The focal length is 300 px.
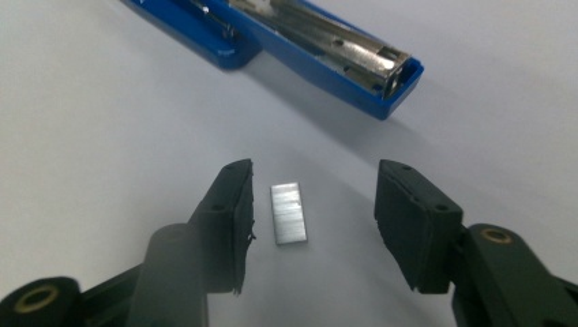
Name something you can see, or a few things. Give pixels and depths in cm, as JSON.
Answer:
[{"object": "staple strip", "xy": [288, 211], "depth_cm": 12.2}, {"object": "opened blue stapler", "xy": [321, 47], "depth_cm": 11.5}]

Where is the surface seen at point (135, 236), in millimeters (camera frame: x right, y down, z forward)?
(-68, 33, 131)

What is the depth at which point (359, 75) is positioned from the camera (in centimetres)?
10.8

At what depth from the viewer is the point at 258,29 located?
0.130 m

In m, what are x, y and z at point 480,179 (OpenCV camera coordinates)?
(0.081, 0.007, 0.125)

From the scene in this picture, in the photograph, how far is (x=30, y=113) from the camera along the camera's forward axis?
0.163 metres

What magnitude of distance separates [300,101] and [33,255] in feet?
0.466

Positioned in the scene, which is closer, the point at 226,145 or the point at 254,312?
the point at 254,312

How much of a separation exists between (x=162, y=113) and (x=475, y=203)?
152 mm

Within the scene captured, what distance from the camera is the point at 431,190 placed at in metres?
0.076

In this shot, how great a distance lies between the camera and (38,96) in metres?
0.167

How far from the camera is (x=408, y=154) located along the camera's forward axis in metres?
0.132

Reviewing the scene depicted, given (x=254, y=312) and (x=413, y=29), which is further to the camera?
(x=413, y=29)

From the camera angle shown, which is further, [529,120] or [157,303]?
[529,120]

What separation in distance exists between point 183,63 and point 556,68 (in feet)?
0.620

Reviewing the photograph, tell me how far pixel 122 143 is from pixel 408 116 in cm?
14.2

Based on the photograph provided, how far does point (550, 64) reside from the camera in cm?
14.2

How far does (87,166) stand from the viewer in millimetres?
147
